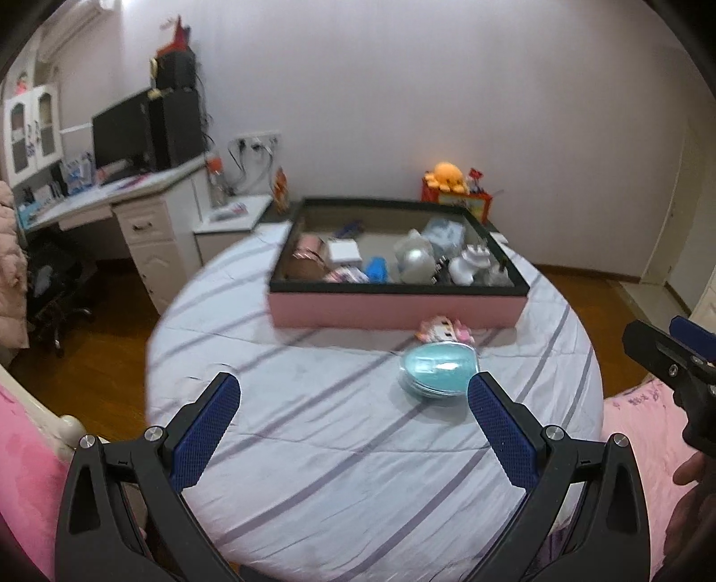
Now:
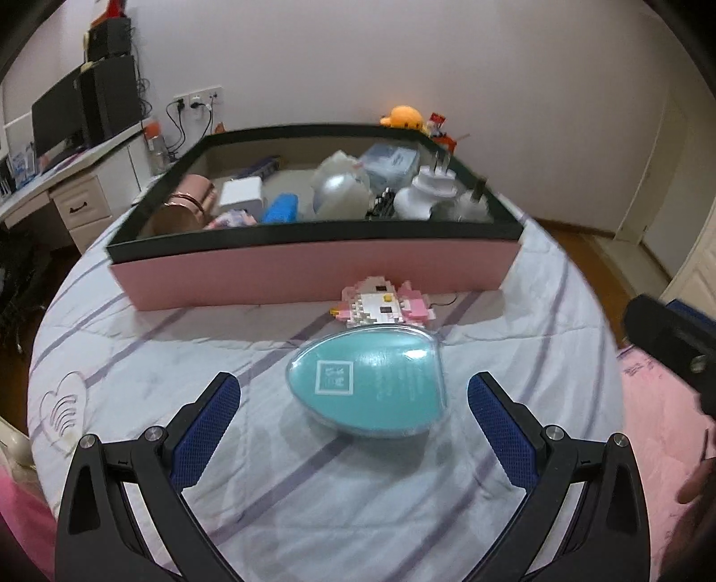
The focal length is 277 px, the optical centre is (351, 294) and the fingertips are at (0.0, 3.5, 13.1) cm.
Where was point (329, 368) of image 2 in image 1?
[423, 361]
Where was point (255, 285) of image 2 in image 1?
[370, 317]
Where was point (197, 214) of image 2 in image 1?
[321, 265]
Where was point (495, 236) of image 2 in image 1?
[513, 293]
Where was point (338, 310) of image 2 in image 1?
[419, 334]
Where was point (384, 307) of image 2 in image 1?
[447, 333]
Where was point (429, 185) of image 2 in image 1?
[473, 259]
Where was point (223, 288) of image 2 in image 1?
[349, 317]
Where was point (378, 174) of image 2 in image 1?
[437, 245]
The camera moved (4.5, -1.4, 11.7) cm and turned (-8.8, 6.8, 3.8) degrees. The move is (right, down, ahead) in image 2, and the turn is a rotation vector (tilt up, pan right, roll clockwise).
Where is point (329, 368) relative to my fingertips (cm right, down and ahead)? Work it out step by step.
Same point in image 1: (423, 361)
Lens distortion: too large to triangulate
Depth ≈ 11.7 cm
Right of the camera = (x - centre x) · depth / focal length = (329 - 351) · 11.7 / 277 = -0.9 cm
Down from the camera = (y - centre y) · depth / focal length = (368 - 294) · 11.7 / 277 = 3.1 cm
Offset = (right, down, depth) - fingertips = (-0.9, 3.1, 11.7) - (0.0, 3.5, 13.1) = (-0.9, -0.4, -1.4) cm
Is that point where the fingertips would close? yes
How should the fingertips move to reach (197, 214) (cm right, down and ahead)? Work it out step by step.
Same point in image 1: (321, 265)
Lens distortion: too large to triangulate
Depth ≈ 18.7 cm
Right of the camera ≈ -12.1 cm
Down from the camera ≈ -6.3 cm
Offset = (right, down, depth) - fingertips = (-12.1, -6.3, 18.7) - (0.0, 3.5, 13.1) = (-12.1, -9.8, 5.6) cm
Is that point where the fingertips would close? no
